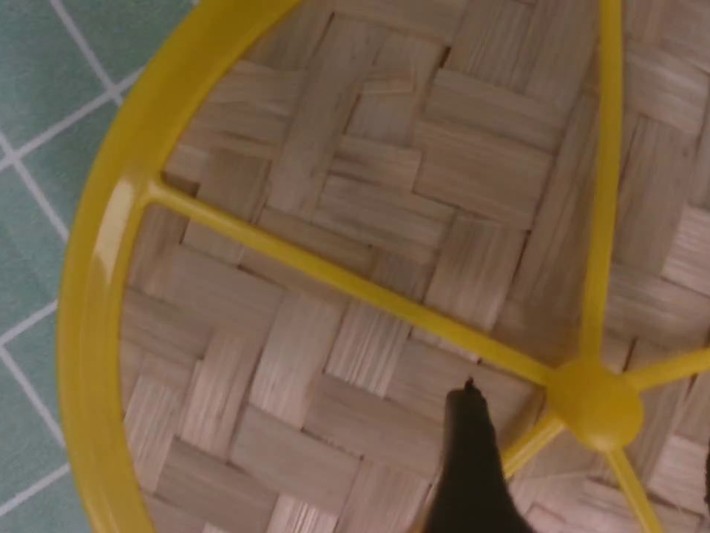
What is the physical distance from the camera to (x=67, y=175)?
237 mm

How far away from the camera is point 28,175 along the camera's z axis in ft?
0.787

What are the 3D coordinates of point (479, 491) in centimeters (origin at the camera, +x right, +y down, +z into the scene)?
(1.5, 2.8, 8.3)

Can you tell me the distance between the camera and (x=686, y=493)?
0.184 meters

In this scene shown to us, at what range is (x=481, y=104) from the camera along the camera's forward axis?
0.185 meters

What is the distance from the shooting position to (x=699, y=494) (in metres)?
0.184

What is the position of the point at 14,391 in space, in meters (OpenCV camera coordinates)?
(-0.121, 0.045, 0.237)

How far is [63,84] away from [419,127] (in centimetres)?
13.6

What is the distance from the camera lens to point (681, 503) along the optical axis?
0.185 m

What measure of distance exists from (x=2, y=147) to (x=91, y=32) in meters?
0.052

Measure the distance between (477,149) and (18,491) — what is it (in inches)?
7.82

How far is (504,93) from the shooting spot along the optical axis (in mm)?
186

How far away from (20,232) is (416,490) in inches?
6.45

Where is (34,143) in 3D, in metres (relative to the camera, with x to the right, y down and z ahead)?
(-0.115, -0.044, 0.240)

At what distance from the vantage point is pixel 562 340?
18.8 centimetres

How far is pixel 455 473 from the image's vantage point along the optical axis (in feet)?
0.284
